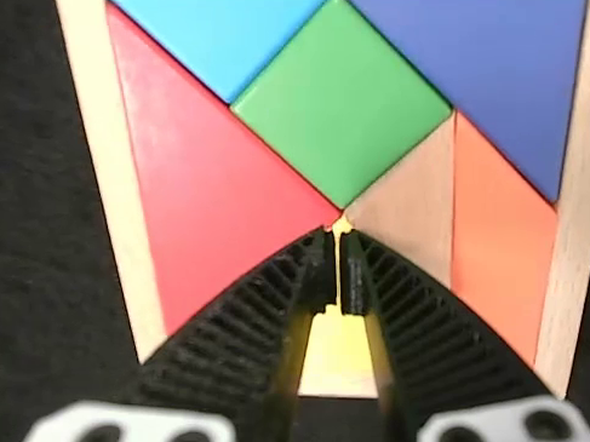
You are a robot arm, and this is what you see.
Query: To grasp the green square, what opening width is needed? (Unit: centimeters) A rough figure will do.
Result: About 4 cm, judging by the image.
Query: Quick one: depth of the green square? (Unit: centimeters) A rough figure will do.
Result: I'd estimate 12 cm.
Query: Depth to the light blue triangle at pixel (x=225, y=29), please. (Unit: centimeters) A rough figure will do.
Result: Approximately 12 cm.
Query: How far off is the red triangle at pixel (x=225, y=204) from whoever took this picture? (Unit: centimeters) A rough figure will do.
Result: Estimated at 14 cm.
